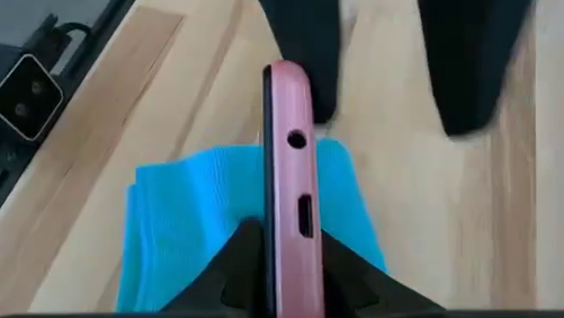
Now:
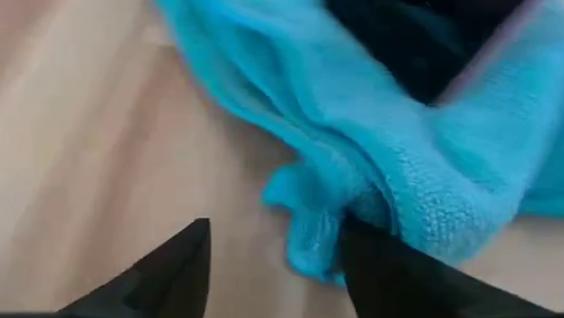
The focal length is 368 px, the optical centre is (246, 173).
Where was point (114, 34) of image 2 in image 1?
[93, 261]
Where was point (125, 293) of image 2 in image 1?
on the gripper
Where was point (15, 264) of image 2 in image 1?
out of view
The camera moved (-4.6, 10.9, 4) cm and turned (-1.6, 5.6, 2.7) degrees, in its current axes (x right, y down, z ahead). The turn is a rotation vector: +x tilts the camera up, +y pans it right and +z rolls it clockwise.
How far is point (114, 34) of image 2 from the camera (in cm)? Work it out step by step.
Same point in image 1: (93, 261)
Lens distortion: small
With the camera's turn undone = (93, 261) rotated by (1.6, -5.6, -2.7) degrees = (54, 262)
Parallax in y = 262 − 34 = 228 px
Pixels from centre = 262 − 173 = 89 px
Depth = (focal length × move down − pixels from centre × move ahead) ÷ parallax = (368 × 10.9 − 89 × 4) ÷ 228 = (4011.2 − 356) ÷ 228 = 3655.2 ÷ 228 = 16.0 cm
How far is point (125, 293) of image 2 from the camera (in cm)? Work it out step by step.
Same point in image 1: it moves with the camera, so can't triangulate
Depth ≈ 6.2 cm
